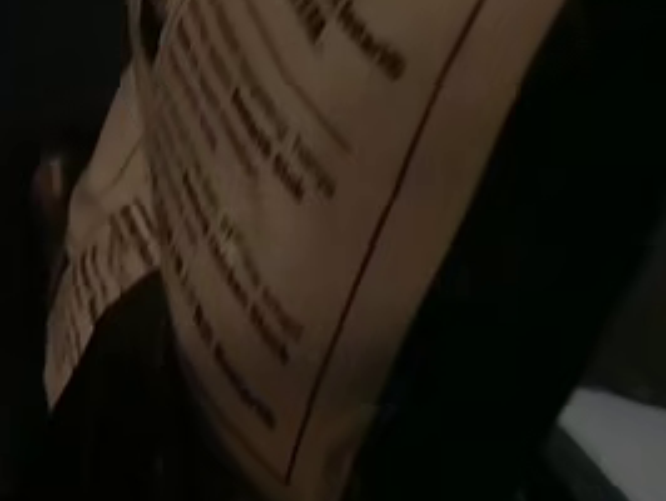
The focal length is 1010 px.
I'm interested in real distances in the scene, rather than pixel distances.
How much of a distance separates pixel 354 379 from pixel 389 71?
1.9cm

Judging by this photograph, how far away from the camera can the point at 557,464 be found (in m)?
0.074

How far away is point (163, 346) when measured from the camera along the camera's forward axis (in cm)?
8.1

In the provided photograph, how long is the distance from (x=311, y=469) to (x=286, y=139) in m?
0.022

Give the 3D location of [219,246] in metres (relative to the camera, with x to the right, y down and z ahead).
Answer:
(-0.008, 0.000, 0.071)

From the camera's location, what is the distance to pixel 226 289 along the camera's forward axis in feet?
0.231

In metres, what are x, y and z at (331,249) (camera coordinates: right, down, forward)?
(0.000, 0.000, 0.062)

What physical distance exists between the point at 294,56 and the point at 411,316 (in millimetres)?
18

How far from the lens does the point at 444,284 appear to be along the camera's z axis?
0.059 m

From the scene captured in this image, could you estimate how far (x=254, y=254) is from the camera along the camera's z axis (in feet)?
0.222

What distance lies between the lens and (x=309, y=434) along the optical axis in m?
0.066

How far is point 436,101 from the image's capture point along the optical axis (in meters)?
0.059

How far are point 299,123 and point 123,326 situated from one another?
0.029m

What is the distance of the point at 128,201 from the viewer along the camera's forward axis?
11.3cm

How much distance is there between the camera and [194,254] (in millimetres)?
74

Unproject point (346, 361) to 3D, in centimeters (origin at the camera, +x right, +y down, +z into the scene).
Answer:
(0.1, 0.7, 6.3)

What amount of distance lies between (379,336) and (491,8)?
20 millimetres

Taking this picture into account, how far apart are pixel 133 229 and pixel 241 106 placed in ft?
0.149
